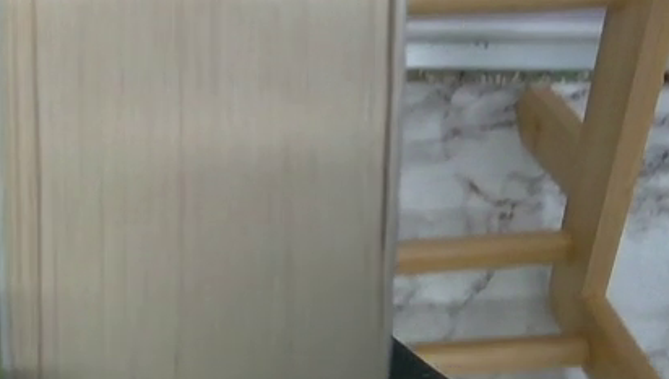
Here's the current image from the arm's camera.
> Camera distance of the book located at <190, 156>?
0.066 meters.
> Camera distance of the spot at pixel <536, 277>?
0.362 meters.
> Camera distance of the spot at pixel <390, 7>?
0.067 meters.
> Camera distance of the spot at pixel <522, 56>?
0.394 meters.
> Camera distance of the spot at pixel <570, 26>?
0.399 meters.
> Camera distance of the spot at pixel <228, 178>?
0.066 meters.
